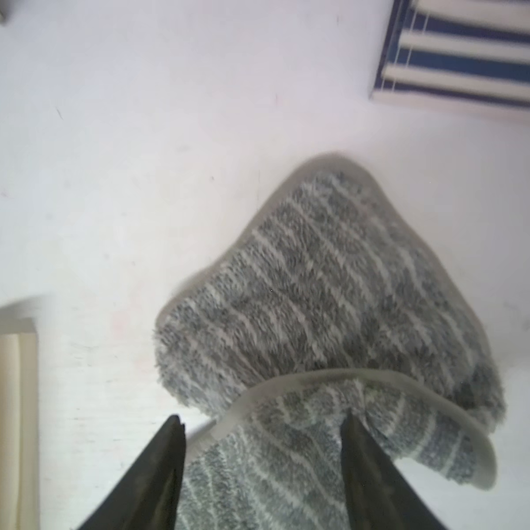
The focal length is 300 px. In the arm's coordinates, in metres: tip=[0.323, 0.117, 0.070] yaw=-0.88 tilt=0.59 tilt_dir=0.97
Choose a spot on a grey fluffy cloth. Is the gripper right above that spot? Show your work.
Grey fluffy cloth: at (326, 323)
Spot straight below the gripper: (269, 399)
Gap right in the image ≈ 0.026 m
Gap up in the image ≈ 0.029 m
Image right, in the arm's axes = (cos(yaw), sin(yaw)) = (cos(-0.88), sin(-0.88)) = (0.637, -0.771)
Image up, in the arm's axes = (-sin(yaw), cos(yaw)) = (0.771, 0.637)
Move = gap right × image right + gap up × image up = 0.026 × (0.637, -0.771) + 0.029 × (0.771, 0.637) = (0.039, -0.002) m
New position = tip + move = (0.323, 0.117) + (0.039, -0.002) = (0.362, 0.115) m
Length of the move = √(0.039² + (-0.002)²) = 0.039 m
Lined up (within 0.02 m)? 0.039 ≥ 0.02, so no
